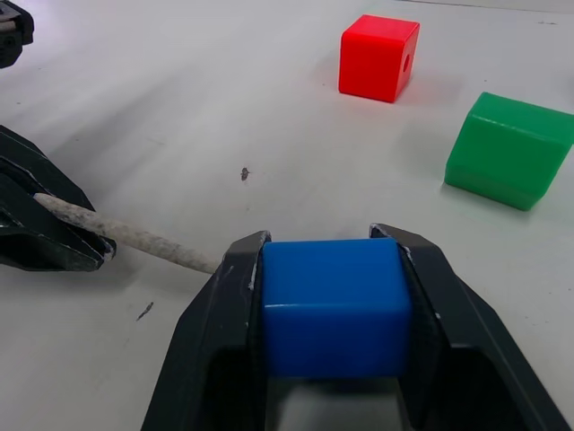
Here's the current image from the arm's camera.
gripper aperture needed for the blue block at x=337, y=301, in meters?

0.028 m

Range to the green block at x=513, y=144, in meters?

Approximately 0.108 m.

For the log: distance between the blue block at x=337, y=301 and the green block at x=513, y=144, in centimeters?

Around 8.3 cm.

